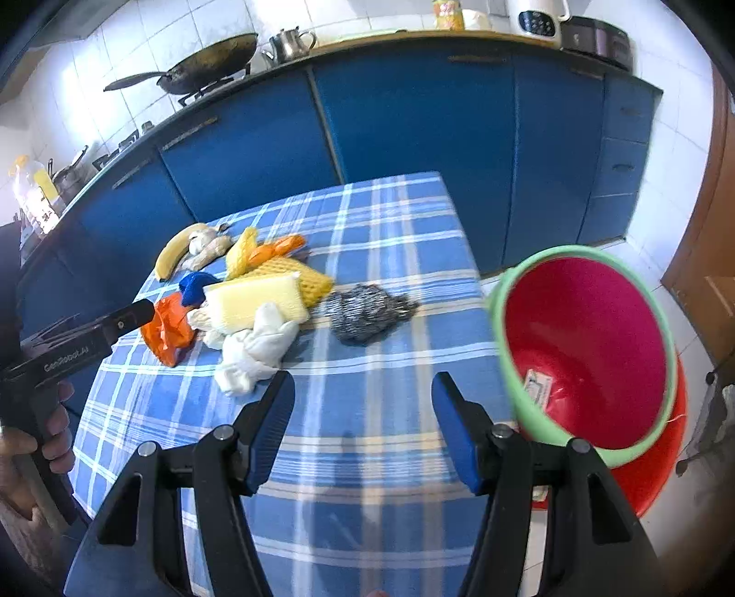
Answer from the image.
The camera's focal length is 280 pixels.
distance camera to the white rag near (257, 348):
20.8cm.
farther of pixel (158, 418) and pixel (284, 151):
Pixel (284, 151).
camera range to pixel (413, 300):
25.7cm.
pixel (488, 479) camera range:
6.0cm.
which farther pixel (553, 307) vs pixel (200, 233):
Pixel (200, 233).
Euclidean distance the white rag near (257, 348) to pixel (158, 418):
16.3cm.
